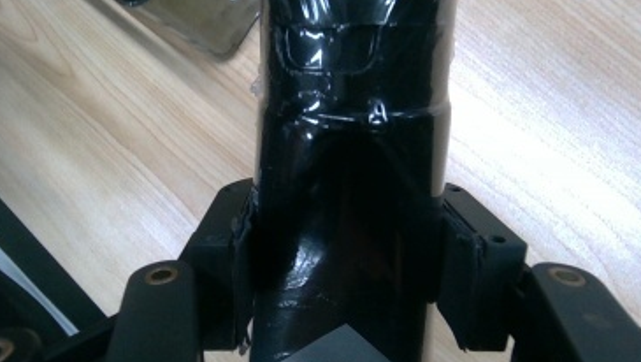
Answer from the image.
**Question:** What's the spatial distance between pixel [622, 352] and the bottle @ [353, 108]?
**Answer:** 5.3 centimeters

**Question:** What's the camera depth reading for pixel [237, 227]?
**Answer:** 7.6 centimeters

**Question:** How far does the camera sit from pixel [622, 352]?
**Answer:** 5.1 centimeters

